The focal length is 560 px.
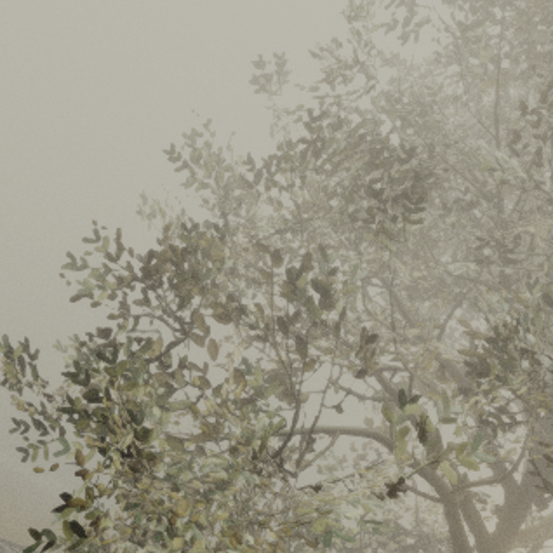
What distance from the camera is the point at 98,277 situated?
6789 mm

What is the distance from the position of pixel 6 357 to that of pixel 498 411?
590 cm

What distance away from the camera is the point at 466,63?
29.3ft

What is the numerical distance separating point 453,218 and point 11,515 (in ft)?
99.9

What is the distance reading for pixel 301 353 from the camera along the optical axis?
6.99 m

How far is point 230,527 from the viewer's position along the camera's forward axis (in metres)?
4.83

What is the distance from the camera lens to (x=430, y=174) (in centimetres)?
705

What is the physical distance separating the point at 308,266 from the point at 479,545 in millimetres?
5514

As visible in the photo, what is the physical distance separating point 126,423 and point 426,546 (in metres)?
8.98

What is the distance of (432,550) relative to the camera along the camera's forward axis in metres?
11.8

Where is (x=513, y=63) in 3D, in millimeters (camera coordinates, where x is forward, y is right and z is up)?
(8065, 3265, 3010)

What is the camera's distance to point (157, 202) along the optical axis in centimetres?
968

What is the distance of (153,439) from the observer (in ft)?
20.1

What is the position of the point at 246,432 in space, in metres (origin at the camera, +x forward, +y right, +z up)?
(6.53, -0.39, -1.77)

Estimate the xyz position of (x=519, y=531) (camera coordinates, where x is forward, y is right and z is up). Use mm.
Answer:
(9747, 3820, -4063)

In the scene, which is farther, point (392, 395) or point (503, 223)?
point (392, 395)

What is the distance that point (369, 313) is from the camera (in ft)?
31.4

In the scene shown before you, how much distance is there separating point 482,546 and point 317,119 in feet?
23.4
